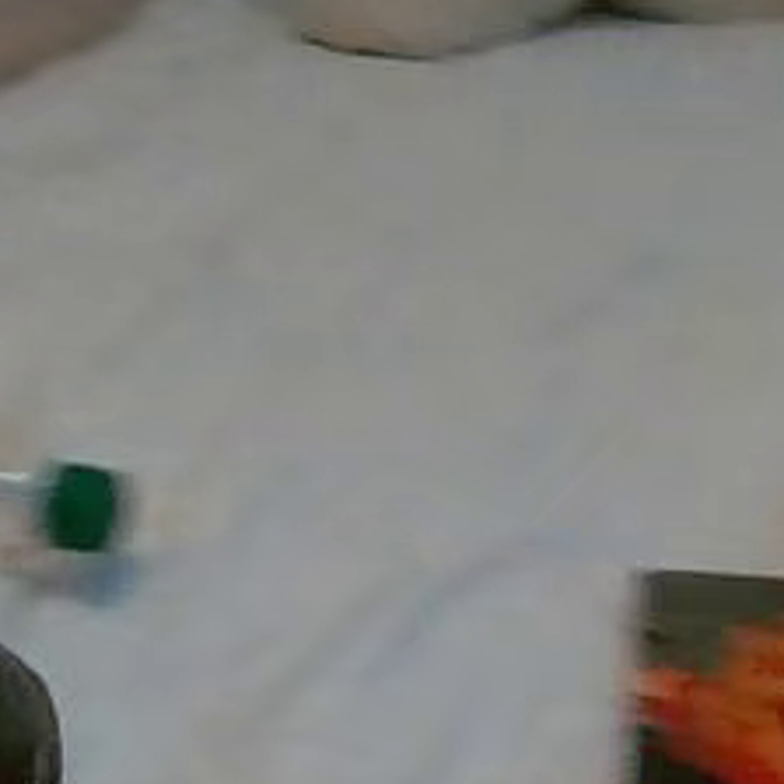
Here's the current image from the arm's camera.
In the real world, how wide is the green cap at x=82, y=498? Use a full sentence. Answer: The physical width of the green cap at x=82, y=498 comes out to 2.8 cm.
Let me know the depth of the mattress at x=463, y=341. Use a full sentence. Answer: Seen from the camera, the mattress at x=463, y=341 lies at a depth of 64.1 cm.
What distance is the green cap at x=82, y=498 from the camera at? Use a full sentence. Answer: In camera coordinates, the green cap at x=82, y=498 has a depth of 46.7 cm.
